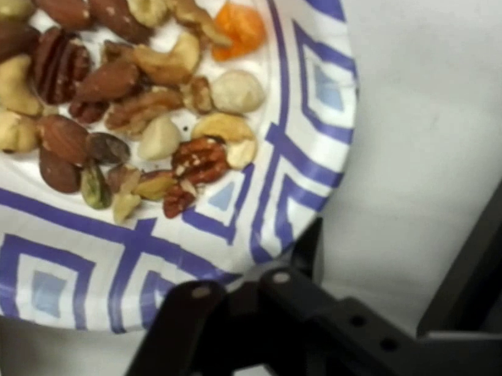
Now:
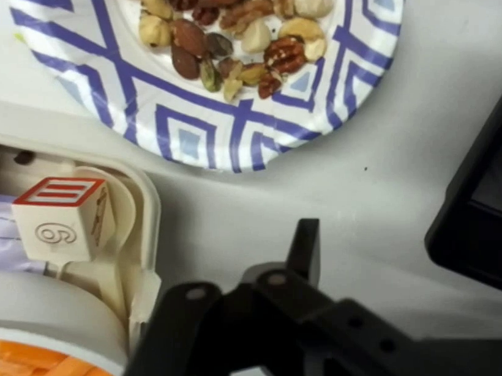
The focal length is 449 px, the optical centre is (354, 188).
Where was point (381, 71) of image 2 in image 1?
[326, 191]
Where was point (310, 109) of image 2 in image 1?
[229, 239]
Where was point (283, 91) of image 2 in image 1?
[198, 207]
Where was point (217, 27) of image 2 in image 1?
[102, 127]
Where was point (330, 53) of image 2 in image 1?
[261, 158]
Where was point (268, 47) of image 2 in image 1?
[176, 151]
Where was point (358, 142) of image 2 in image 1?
hidden
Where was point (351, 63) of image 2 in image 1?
[286, 178]
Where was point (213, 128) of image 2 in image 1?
[90, 265]
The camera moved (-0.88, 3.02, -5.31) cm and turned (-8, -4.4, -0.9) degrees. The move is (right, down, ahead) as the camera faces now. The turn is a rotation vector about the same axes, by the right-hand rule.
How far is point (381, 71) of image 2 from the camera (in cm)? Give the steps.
In image 1: (326, 191)
Lens distortion: small
With the camera's turn undone = (326, 191) rotated by (8, 4.4, 0.9) degrees = (361, 128)
Parallax in y = 128 - 71 = 57 px
Pixels from centre = 128 - 188 = -60 px
Depth = (focal length * move down - pixels from centre * move ahead) / parallax = (449 * 3.02 - (-60) * (-5.31)) / 57 = (1355.98 - 318.6) / 57 = 1037.38 / 57 = 18.2 cm
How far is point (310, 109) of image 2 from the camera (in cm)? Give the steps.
In image 1: (229, 239)
Lens distortion: small
With the camera's turn undone = (229, 239) rotated by (8, 4.4, 0.9) degrees = (266, 174)
Parallax in y = 174 - 109 = 65 px
Pixels from centre = 174 - 188 = -14 px
Depth = (focal length * move down - pixels from centre * move ahead) / parallax = (449 * 3.02 - (-14) * (-5.31)) / 65 = (1355.98 - 74.34) / 65 = 1281.64 / 65 = 19.7 cm
